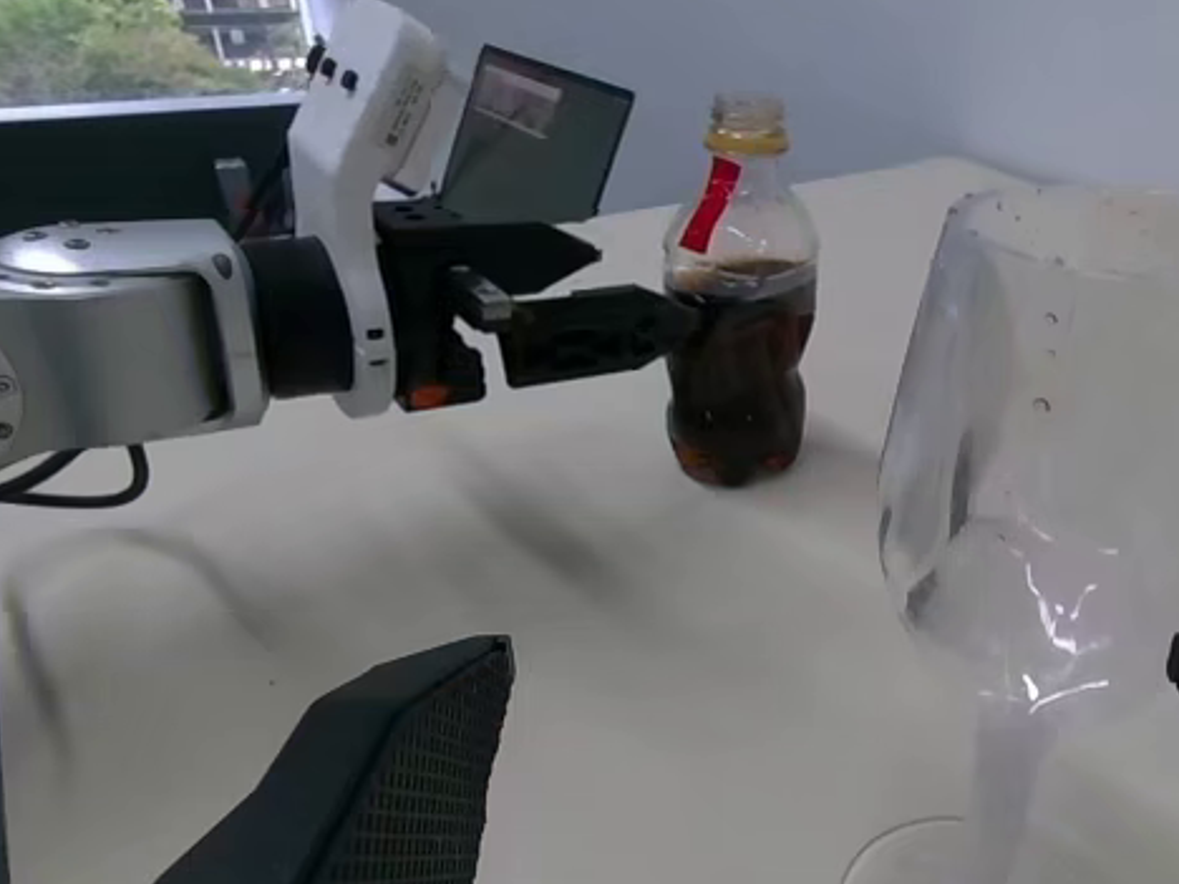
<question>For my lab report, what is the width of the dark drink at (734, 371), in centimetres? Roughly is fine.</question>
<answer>approximately 5cm</answer>
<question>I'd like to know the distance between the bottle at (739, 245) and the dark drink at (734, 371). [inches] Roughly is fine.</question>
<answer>approximately 2in</answer>
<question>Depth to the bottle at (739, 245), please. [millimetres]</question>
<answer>approximately 382mm</answer>
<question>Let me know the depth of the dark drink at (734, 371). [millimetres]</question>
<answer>approximately 398mm</answer>
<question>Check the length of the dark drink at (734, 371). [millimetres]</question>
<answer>approximately 95mm</answer>
